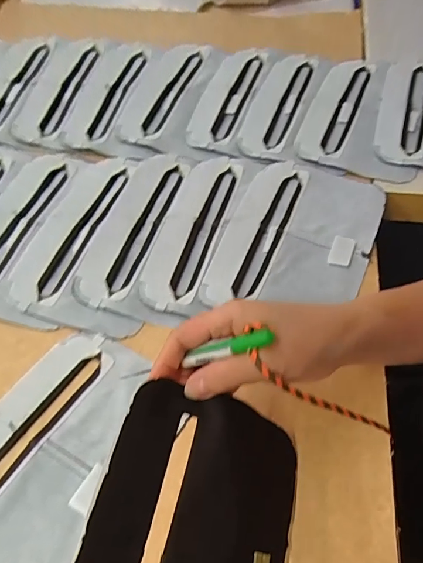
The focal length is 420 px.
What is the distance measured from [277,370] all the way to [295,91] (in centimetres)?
39.2

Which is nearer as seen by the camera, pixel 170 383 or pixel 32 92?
pixel 170 383

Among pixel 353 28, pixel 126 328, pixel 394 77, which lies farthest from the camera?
pixel 353 28

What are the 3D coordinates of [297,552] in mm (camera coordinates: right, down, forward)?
(56, 177, 236)

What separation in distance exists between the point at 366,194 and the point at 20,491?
1.291 ft

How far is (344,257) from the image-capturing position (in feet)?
1.24

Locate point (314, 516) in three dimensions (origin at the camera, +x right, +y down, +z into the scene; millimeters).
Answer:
(70, 159, 249)

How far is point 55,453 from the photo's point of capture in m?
0.30

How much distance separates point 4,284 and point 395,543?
14.77 inches

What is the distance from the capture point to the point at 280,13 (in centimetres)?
65.0

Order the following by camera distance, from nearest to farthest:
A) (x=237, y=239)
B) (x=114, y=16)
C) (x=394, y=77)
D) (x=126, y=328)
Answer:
(x=126, y=328), (x=237, y=239), (x=394, y=77), (x=114, y=16)

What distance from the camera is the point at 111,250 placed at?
16.31 inches

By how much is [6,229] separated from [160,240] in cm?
14.6

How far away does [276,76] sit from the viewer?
562 mm

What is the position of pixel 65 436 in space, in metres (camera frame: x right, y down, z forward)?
(-0.106, 0.118, 0.305)

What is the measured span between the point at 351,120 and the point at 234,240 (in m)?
0.21

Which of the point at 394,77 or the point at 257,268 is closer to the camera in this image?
the point at 257,268

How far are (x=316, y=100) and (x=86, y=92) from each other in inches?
10.20

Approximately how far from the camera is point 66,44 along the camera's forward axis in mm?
600

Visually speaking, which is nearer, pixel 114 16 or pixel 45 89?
pixel 45 89

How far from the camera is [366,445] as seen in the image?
0.27 m

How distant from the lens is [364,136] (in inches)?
18.67

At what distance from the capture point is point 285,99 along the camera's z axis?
527 millimetres
